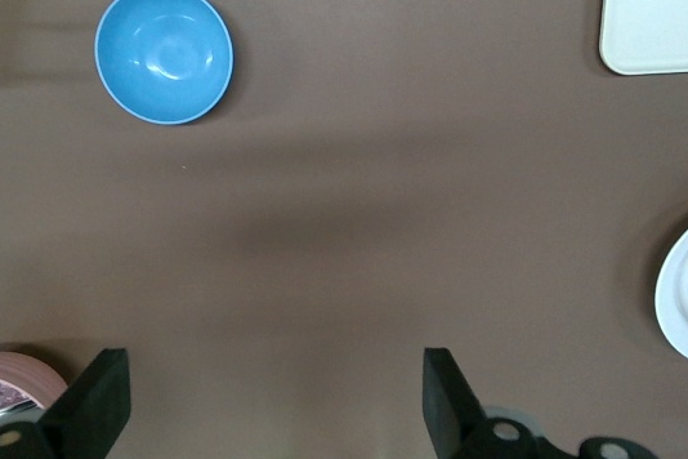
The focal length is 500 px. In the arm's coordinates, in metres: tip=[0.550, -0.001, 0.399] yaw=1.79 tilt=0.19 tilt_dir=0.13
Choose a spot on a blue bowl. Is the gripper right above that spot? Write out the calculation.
Blue bowl: pixel (164, 52)
Going straight down, the gripper lands at: (305, 126)
Error right in the image ~ -0.146 m
Error up in the image ~ 0.084 m
Image right, in the arm's axes = (cos(yaw), sin(yaw)) = (cos(1.79), sin(1.79)) = (-0.217, 0.976)
Image up, in the arm's axes = (-sin(yaw), cos(yaw)) = (-0.976, -0.217)
Move = error right * image right + error up * image up = -0.146 * (-0.217, 0.976) + 0.084 * (-0.976, -0.217) = (-0.050, -0.161) m
New position = tip + move = (0.550, -0.001) + (-0.050, -0.161) = (0.500, -0.162) m
Distance to move = sqrt((-0.050)**2 + (-0.161)**2) = 0.169 m
Lined up (within 0.02 m)? 0.169 >= 0.02, so no
